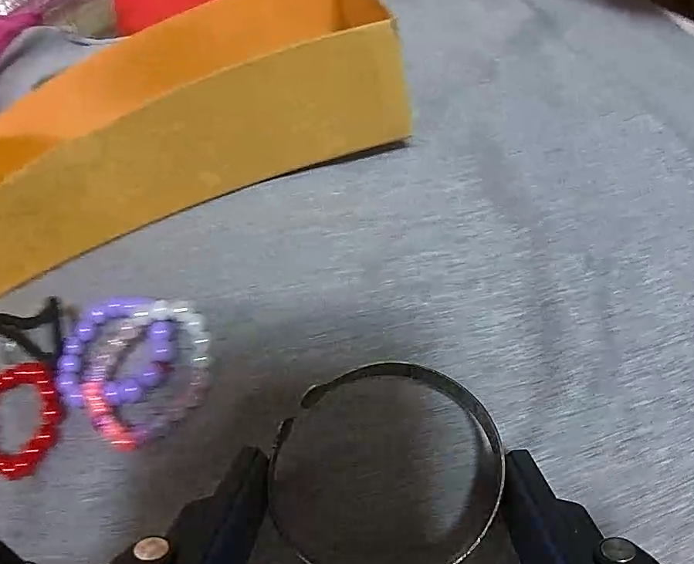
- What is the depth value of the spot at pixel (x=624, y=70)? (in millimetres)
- 245 millimetres.
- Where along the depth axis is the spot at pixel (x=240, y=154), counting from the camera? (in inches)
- 8.3 inches.
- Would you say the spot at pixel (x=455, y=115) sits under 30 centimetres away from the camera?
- Yes.
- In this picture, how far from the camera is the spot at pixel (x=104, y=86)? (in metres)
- 0.341 metres.
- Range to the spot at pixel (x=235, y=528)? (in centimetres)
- 8.3 centimetres.
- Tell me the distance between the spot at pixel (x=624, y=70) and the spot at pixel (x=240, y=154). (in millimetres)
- 240 millimetres.
